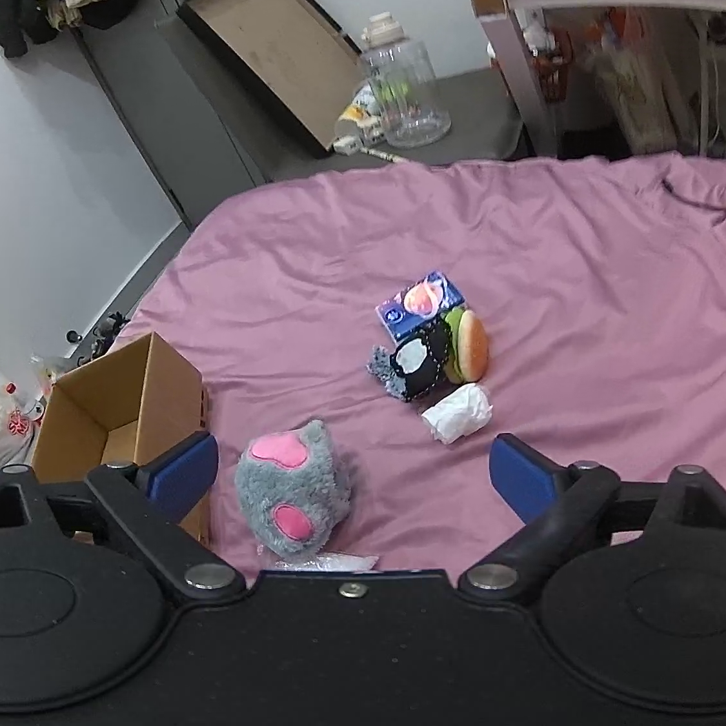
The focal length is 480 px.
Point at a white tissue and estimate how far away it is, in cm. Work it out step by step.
Pixel: (463, 413)
Edge pixels: (431, 430), (487, 397)
Span in pixels = sqrt((487 - 431)^2 + (430 - 397)^2) = 65 px
Physical span: about 4.5 cm
Distance = focal length * physical span / span in pixels = 480 * 4.5 / 65 = 33.2 cm
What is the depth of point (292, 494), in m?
0.286
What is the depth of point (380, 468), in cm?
34.8
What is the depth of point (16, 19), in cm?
98.4
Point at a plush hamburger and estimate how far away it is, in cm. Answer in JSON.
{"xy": [470, 346], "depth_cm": 36.1}
